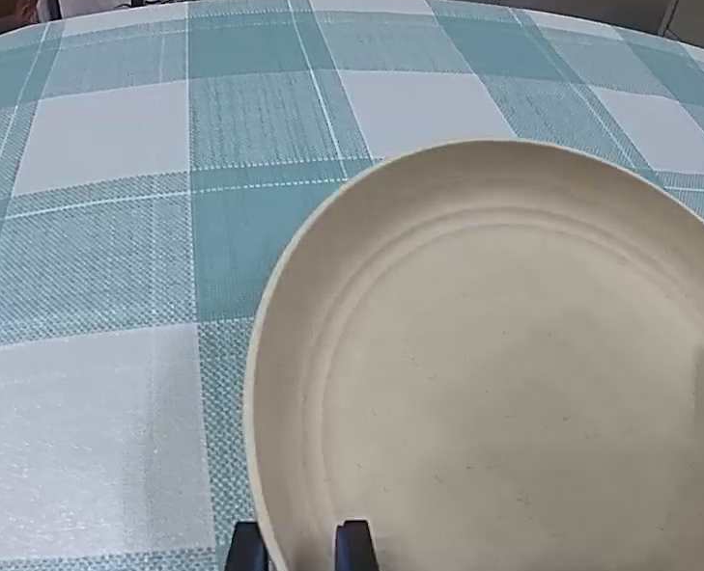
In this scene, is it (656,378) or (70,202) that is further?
(70,202)

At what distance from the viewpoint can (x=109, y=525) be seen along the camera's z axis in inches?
5.48

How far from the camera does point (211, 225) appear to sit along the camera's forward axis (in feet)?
0.699

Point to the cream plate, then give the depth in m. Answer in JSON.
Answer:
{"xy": [541, 421], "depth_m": 0.162}

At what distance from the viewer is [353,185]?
6.73 inches

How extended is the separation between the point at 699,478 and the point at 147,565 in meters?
0.167

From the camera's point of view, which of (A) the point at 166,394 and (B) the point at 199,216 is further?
(B) the point at 199,216

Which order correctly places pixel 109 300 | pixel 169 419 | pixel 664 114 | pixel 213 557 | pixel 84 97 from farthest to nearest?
1. pixel 664 114
2. pixel 84 97
3. pixel 109 300
4. pixel 169 419
5. pixel 213 557

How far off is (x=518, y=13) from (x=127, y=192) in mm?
302

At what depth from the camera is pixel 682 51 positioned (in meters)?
0.404

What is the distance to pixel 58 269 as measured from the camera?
0.633 ft

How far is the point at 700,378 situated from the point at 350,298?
12.5 cm

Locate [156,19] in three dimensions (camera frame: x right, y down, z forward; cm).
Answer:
(-11.2, -16.5, 32.0)

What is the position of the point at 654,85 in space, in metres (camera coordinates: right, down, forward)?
(0.202, -0.141, 0.346)

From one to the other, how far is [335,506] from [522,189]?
12.6 cm

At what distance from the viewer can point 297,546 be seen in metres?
0.116

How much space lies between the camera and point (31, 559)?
5.09 inches

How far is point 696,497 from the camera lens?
153 millimetres
